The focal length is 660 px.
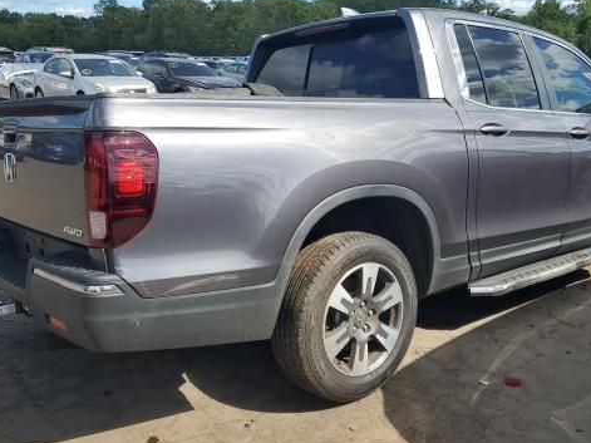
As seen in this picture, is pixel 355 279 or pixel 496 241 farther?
pixel 496 241

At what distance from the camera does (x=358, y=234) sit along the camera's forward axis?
3.16 m

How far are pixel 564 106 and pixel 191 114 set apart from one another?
9.05 feet

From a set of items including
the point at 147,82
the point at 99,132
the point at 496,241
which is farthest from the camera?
the point at 147,82

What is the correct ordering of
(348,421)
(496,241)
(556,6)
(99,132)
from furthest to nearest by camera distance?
1. (556,6)
2. (496,241)
3. (348,421)
4. (99,132)

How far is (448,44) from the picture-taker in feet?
11.8

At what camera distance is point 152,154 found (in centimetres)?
249

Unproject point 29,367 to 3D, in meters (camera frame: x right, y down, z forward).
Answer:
(-1.44, 0.79, 3.68)

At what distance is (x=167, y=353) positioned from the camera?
3.87 metres

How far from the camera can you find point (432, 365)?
357cm

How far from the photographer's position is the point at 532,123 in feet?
12.6

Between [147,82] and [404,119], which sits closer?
[404,119]

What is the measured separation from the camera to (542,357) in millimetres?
3627

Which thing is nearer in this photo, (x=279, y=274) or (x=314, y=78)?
(x=279, y=274)

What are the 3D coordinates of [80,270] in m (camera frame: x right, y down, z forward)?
(-0.82, 0.19, 2.57)

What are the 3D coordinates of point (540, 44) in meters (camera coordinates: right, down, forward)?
(1.60, -1.16, 4.21)

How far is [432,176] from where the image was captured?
10.8 feet

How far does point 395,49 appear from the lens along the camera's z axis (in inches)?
143

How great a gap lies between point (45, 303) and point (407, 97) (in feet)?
6.76

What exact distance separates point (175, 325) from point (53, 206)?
732 mm

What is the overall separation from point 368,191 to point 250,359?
1307mm

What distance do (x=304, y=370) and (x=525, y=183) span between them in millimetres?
1782

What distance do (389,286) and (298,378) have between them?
63 centimetres
